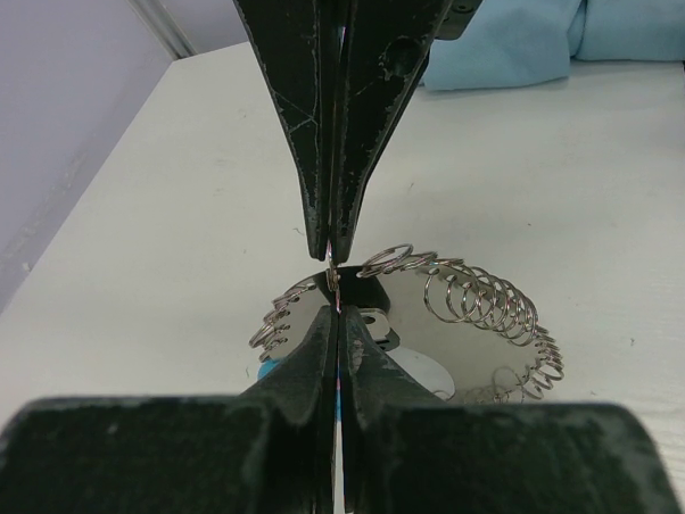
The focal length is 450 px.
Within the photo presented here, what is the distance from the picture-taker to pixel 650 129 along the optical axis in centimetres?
33.2

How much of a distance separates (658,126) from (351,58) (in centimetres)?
33.9

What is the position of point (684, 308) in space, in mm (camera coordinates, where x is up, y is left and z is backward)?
(-31, -201, -257)

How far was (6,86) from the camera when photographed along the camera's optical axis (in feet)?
1.861

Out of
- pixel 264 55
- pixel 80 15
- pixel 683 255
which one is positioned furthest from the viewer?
pixel 80 15

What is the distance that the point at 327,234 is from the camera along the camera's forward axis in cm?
14.4

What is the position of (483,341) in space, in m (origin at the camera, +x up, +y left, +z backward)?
(-0.038, -0.063, -0.199)

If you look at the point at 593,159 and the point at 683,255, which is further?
the point at 593,159

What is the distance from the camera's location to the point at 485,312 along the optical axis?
0.183 m

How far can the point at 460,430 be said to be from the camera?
0.105 feet

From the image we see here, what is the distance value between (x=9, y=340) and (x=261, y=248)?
1.077 feet

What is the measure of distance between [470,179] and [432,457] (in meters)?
0.365

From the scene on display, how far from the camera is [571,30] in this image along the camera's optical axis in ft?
1.199

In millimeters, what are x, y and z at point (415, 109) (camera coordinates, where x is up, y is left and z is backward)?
(149, -74, -448)

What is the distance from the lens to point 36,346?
0.477 metres

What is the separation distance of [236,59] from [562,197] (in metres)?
0.542

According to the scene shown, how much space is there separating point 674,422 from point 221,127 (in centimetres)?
54.7

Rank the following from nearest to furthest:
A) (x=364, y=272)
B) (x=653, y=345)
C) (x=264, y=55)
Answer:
1. (x=264, y=55)
2. (x=364, y=272)
3. (x=653, y=345)

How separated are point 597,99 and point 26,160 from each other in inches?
26.47

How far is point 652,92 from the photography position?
34.9 cm

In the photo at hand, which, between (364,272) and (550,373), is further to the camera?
(550,373)

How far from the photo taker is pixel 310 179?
0.410ft

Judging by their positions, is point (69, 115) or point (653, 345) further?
point (69, 115)
